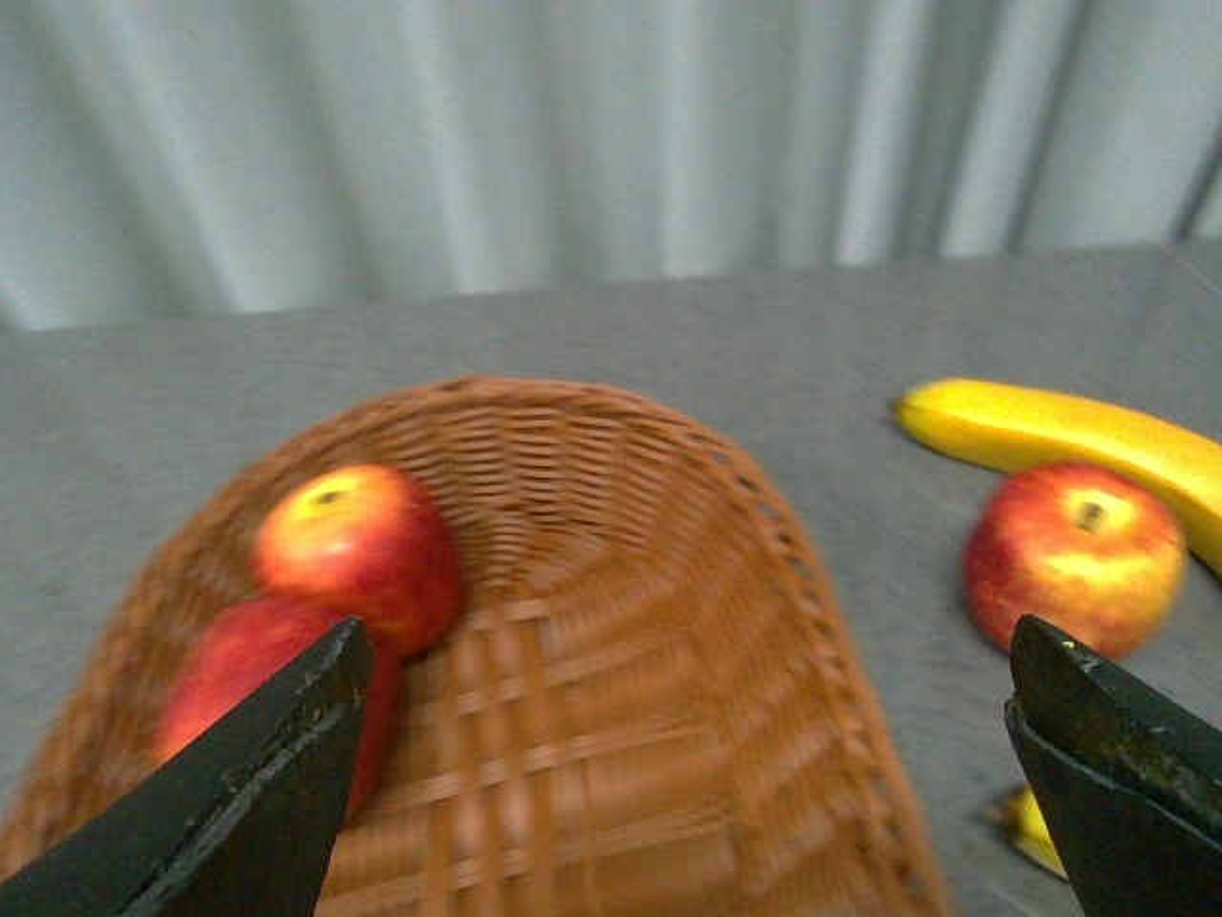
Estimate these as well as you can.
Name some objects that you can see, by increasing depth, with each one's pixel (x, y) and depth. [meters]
1. red apple: [245, 644], 0.226 m
2. red apple: [1087, 551], 0.257 m
3. red apple: [371, 541], 0.259 m
4. brown wicker basket: [652, 694], 0.279 m
5. yellow banana: [982, 423], 0.357 m
6. light gray curtain: [159, 157], 0.467 m

